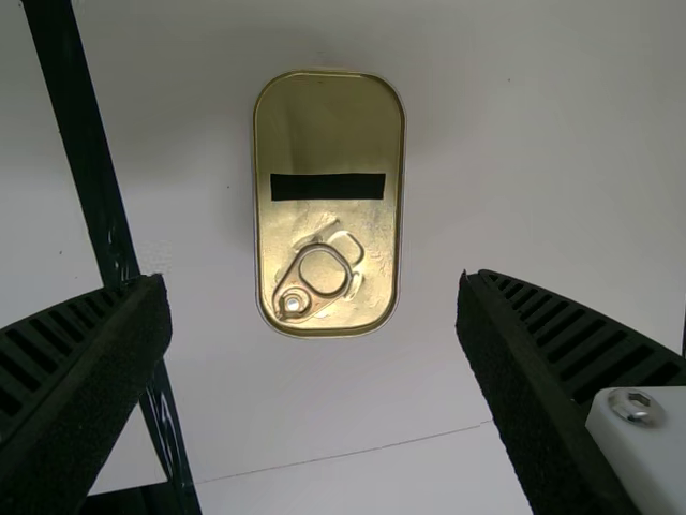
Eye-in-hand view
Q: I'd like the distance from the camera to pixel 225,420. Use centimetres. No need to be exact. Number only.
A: 23
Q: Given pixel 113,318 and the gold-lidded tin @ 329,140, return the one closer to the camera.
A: pixel 113,318
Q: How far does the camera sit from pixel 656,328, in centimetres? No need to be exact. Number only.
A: 25
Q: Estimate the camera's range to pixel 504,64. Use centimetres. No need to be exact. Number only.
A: 20
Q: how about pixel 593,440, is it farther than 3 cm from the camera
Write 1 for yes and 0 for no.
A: 1
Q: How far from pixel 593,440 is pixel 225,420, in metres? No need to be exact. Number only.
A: 0.20
